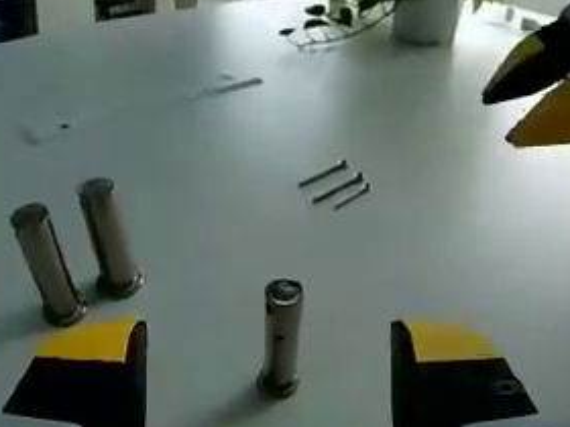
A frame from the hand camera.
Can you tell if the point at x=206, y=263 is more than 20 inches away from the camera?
No.

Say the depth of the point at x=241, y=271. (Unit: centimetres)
Around 24.7 centimetres.

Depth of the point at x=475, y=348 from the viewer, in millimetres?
Around 99 millimetres.

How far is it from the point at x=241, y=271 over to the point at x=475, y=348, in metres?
Around 0.165 metres.

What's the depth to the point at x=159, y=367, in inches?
Around 7.4 inches.

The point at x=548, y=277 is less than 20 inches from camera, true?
Yes.

